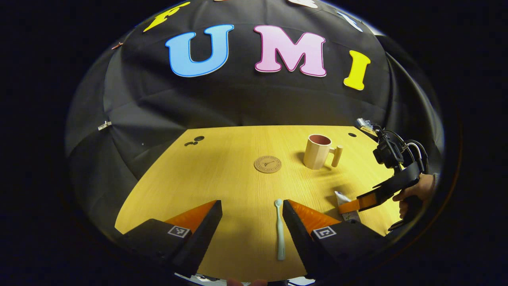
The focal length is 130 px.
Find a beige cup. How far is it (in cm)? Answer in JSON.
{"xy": [318, 150], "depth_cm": 33.7}
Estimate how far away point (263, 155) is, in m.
0.465
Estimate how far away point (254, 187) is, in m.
0.328
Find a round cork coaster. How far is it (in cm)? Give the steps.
Location: (267, 163)
Edges: (254, 164), (281, 164)
Span in pixels = 281 - 254 = 27 px
Real span ~ 9.2 cm
Distance from the camera = focal length * real span / span in pixels = 130 * 9.2 / 27 = 44.3 cm
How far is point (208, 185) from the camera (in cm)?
33.2
